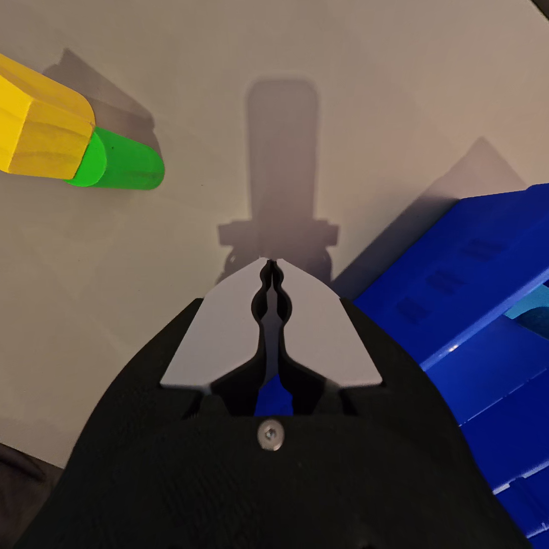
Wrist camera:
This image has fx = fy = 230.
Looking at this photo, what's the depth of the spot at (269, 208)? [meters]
0.179 m

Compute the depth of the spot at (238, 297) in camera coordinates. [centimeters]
9.7 cm

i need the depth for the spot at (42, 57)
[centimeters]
15.1 cm

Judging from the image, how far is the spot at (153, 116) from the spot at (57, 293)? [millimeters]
172 mm

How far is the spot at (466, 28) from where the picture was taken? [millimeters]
142 mm

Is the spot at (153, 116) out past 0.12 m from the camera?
yes

